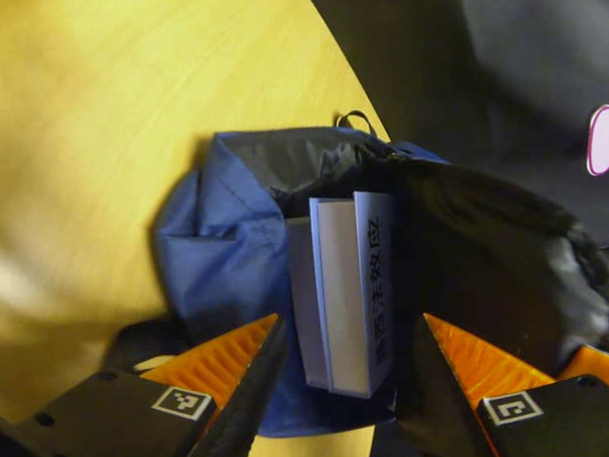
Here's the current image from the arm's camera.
camera to the surface at x=227, y=347 longer than camera to the surface at x=574, y=1? Answer: no
Determine whether the surface at x=435, y=59 is positioned farther from the camera than the surface at x=522, y=374. Answer: yes
Say the depth of the surface at x=496, y=90. (Unit: m) Reply in plain English. Answer: The surface at x=496, y=90 lies at roughly 0.36 meters from the camera.
How far into the scene is the surface at x=556, y=73, counting from the camera? (Unit: m) Reply in plain English. Answer: From where the picture was taken, the surface at x=556, y=73 is about 0.29 meters away.
please estimate depth for the surface at x=463, y=411
(Unit: m) Reply in plain English. Answer: The distance from the camera to the surface at x=463, y=411 is 0.08 meters.
